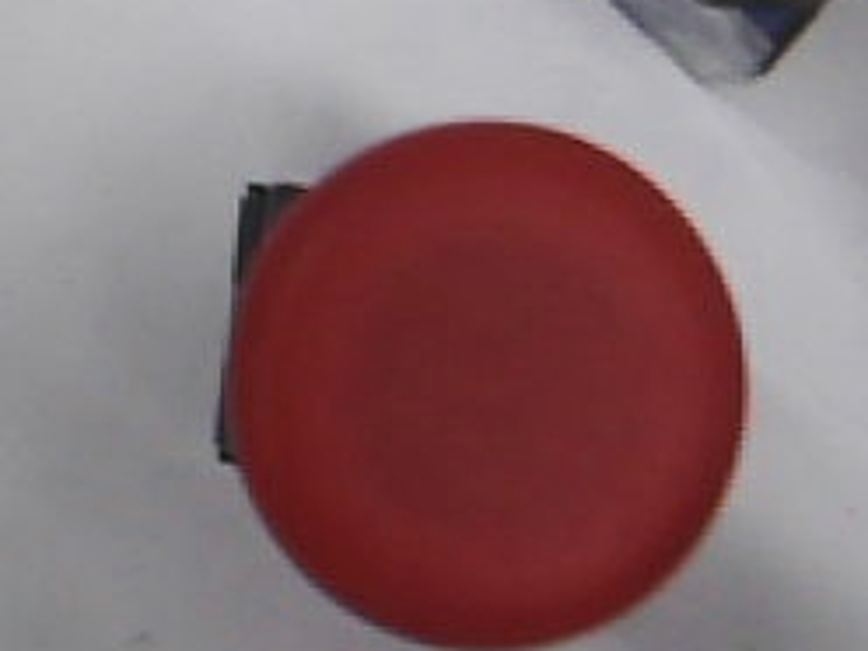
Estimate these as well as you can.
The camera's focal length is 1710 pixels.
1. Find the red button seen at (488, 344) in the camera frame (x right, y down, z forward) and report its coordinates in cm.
(0.7, -0.2, 12.3)
